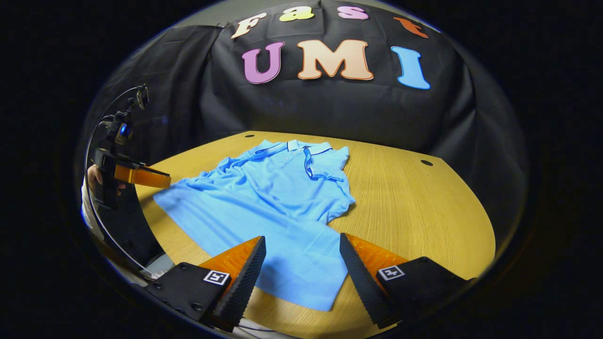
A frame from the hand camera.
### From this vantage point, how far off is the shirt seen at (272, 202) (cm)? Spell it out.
twenty-six centimetres

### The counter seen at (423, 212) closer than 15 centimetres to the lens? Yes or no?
no

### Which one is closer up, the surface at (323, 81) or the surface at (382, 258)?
the surface at (382, 258)

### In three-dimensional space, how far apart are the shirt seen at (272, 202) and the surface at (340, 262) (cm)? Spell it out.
sixteen centimetres

